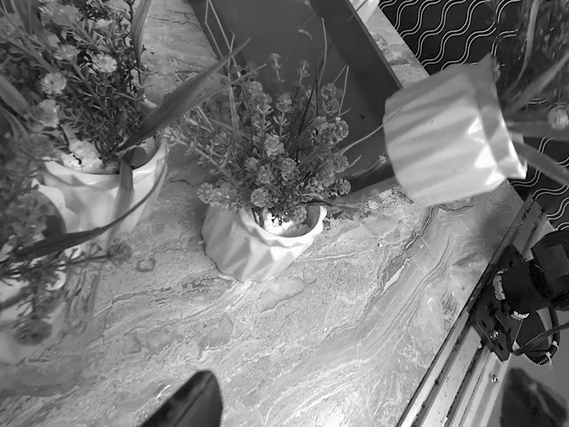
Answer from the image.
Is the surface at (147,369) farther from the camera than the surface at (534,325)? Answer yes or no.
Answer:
no
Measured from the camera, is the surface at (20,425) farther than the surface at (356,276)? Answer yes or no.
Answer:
no
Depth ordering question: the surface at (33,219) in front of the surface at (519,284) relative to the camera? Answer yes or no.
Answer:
yes
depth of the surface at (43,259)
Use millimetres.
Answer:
Roughly 183mm.
